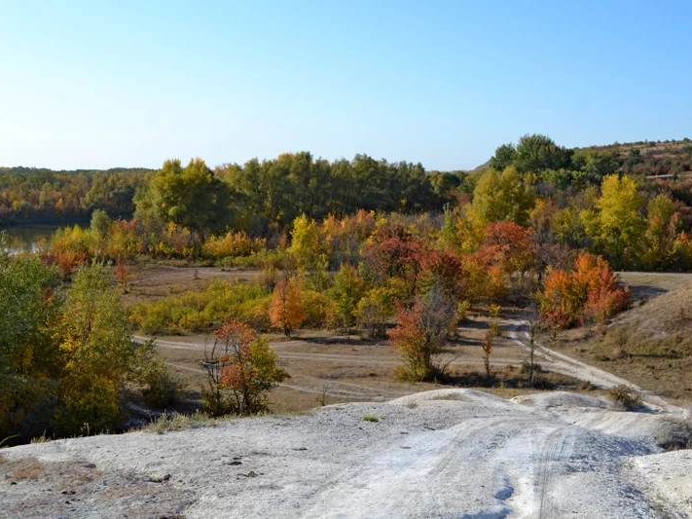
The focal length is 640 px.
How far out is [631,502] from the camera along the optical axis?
1222 centimetres

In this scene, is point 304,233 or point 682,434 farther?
point 304,233

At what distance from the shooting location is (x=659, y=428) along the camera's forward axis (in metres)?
18.9

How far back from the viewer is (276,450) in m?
15.6

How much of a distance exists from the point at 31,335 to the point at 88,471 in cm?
1151

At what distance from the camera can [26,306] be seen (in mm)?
22375

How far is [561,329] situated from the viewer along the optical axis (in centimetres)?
4194

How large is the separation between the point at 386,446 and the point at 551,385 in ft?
58.9

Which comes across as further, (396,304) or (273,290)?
(273,290)

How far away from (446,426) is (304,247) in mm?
43004

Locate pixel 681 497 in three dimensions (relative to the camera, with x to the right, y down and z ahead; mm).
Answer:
(6582, 4656, 12456)

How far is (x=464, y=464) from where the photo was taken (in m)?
14.5

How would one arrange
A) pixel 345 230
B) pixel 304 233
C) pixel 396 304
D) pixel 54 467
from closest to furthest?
pixel 54 467, pixel 396 304, pixel 304 233, pixel 345 230

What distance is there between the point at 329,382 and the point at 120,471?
19.3m

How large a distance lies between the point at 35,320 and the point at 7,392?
3077mm

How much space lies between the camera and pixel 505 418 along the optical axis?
2015cm

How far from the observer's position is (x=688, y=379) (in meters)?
31.7

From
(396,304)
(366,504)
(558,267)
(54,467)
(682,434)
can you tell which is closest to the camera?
(366,504)

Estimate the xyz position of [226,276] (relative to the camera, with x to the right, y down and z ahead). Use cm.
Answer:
(-1164, 161, 6297)

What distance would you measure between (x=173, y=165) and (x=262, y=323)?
123 ft

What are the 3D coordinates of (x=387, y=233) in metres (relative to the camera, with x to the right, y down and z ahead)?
(3.31, -2.07, 50.75)

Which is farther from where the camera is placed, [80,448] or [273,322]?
[273,322]

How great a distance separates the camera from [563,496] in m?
12.4
